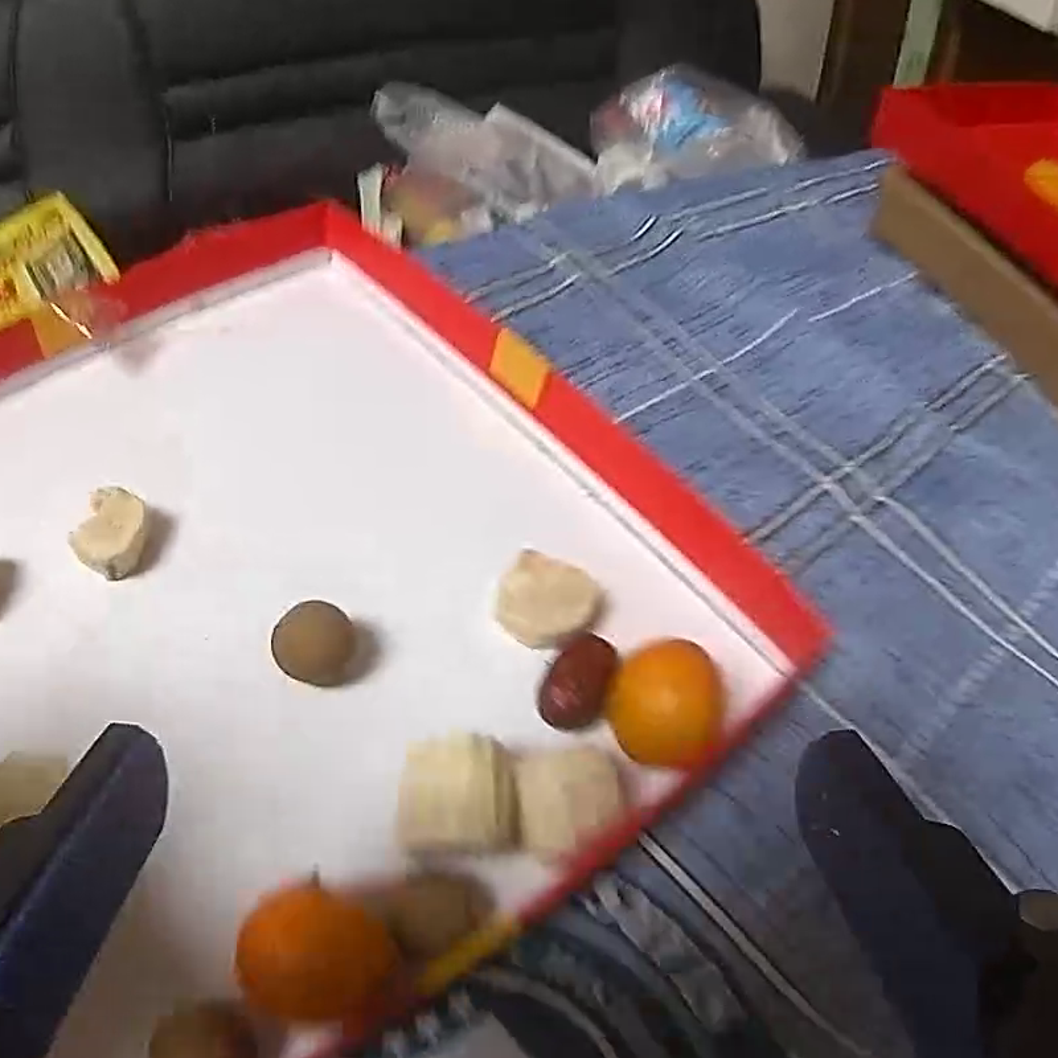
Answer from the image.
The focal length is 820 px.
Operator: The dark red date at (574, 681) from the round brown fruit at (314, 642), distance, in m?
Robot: About 0.068 m
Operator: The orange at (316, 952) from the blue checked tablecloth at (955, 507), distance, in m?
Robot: About 0.262 m
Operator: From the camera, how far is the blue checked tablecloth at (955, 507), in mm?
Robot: About 269 mm
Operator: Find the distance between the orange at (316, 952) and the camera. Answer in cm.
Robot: About 14.5 cm
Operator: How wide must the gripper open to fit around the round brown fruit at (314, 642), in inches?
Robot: About 0.9 in
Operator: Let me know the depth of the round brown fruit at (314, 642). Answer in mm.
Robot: About 207 mm
